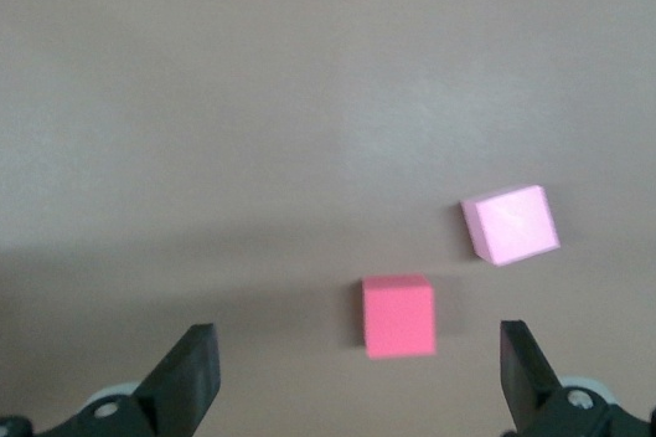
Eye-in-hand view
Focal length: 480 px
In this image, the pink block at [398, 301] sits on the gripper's right.
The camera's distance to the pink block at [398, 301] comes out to 423 mm.
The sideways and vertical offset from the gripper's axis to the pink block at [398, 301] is 19 mm right and 100 mm down.
